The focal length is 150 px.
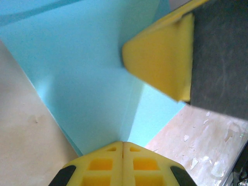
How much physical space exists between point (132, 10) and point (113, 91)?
4.6 centimetres

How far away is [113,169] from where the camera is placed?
6.2 cm

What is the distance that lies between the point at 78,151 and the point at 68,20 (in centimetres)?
6.2

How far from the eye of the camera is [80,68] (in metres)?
0.071

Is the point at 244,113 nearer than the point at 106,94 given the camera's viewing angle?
Yes

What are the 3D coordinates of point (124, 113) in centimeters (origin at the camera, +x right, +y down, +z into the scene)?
(0.2, 1.1, 9.3)

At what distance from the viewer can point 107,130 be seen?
0.087 metres

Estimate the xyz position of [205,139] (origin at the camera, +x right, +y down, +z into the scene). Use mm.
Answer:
(97, 52, 175)

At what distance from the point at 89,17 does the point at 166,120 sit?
0.091 metres

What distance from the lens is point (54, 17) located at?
0.201ft

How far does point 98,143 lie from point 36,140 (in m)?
0.032

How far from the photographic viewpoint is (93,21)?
7.2cm

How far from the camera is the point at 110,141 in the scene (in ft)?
0.294

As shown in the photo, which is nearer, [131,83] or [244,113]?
[244,113]

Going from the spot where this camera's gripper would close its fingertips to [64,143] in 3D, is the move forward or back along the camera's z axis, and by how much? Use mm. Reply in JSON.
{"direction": "back", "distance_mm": 21}

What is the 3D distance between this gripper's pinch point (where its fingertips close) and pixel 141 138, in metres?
0.018

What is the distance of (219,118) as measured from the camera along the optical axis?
0.630 ft

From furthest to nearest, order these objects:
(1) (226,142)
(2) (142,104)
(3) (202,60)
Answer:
(1) (226,142)
(2) (142,104)
(3) (202,60)

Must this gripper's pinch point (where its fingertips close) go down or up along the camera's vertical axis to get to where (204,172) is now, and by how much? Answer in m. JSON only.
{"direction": "down", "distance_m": 0.063}

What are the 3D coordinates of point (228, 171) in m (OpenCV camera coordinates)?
(0.180, 0.130, 0.253)

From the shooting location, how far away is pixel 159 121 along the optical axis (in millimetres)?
116

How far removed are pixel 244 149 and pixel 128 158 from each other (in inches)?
13.54

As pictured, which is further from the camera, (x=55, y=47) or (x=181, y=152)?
(x=181, y=152)

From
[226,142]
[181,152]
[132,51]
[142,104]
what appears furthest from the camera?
[226,142]

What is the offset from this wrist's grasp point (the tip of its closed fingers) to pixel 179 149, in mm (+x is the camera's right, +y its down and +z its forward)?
(53, 16, 47)

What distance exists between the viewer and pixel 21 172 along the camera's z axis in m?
0.063

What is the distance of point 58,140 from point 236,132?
11.30 inches
